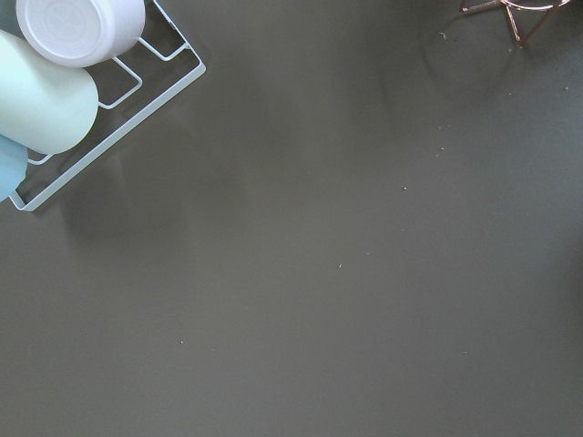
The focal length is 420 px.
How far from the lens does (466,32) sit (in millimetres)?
387

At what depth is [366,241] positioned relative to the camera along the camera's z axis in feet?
1.25

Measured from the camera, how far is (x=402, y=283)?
37.6 cm

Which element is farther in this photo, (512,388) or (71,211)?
(71,211)

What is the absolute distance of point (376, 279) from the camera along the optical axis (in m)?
0.38

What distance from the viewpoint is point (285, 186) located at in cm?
39.4

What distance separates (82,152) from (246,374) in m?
0.27

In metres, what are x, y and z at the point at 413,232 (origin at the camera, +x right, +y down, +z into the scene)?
(0.108, 0.010, 0.379)

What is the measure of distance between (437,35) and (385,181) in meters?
0.14

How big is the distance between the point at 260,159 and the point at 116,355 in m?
0.23

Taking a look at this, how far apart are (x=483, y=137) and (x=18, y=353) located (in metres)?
0.48

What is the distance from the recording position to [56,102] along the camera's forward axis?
29.6 centimetres

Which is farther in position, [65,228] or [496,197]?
[65,228]

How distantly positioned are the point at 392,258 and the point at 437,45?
200mm

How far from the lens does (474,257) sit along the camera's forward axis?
37.2cm

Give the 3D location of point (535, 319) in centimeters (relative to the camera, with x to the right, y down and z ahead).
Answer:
(20.9, 8.4, 36.3)

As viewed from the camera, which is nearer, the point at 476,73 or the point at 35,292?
the point at 476,73

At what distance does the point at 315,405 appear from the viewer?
0.38 meters

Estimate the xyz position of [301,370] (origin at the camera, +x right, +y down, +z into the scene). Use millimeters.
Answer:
(8, 134, 380)

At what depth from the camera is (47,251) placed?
41.3cm

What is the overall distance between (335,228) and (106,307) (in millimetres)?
230
